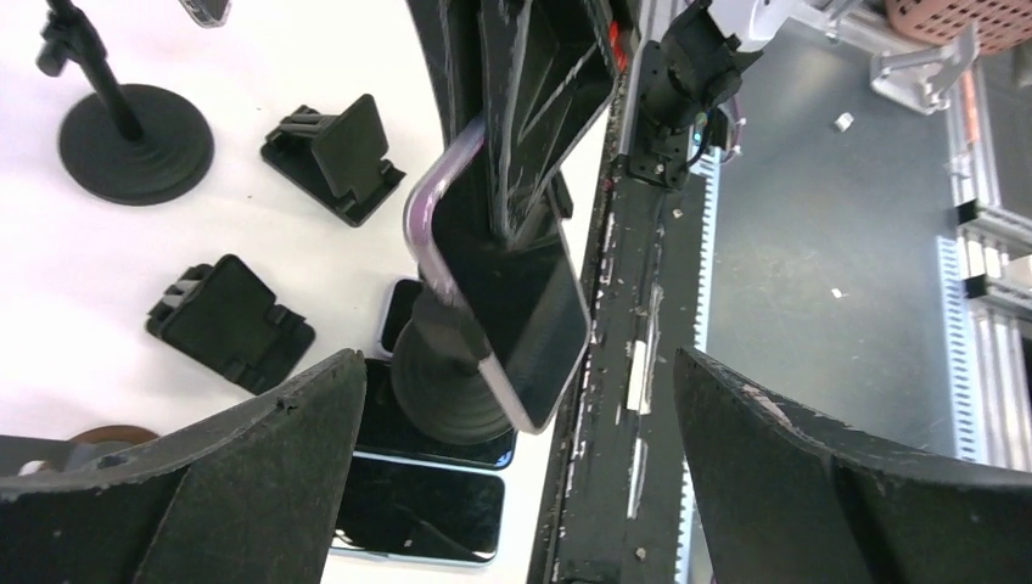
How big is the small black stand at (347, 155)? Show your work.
True size ≈ 10.6 cm
Edges: (298, 110), (389, 193)
Apparent size = √((389 - 298)² + (193 - 110)²) = 123 px
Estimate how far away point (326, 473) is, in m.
0.118
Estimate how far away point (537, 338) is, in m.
0.238
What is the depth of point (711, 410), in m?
0.117
